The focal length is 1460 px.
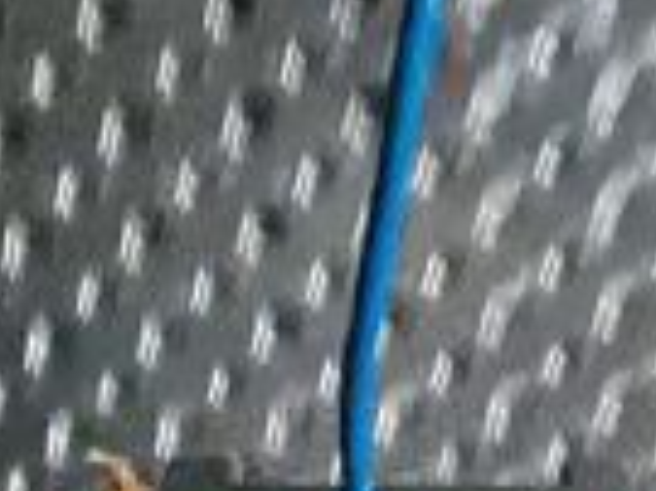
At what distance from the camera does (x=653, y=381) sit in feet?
0.844

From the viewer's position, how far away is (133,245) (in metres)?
0.248

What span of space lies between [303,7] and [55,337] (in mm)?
73

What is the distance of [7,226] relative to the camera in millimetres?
247

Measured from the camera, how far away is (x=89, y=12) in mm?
232

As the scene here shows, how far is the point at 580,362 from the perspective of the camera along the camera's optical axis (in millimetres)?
256

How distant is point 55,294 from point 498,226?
0.251 feet

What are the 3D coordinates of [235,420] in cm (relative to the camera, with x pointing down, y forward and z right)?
(3.2, 26.2, -1.7)

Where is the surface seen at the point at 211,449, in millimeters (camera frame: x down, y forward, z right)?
(37, 266, -21)

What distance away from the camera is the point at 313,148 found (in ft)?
0.787

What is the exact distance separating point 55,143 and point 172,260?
2.7cm

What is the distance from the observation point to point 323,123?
238 millimetres

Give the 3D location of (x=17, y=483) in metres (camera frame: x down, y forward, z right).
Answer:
(0.044, 0.269, -0.057)

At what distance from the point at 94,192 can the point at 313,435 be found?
0.059 meters

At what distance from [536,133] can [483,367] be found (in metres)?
0.044

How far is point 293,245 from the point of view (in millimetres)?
248

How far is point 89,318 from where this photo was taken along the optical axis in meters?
0.254
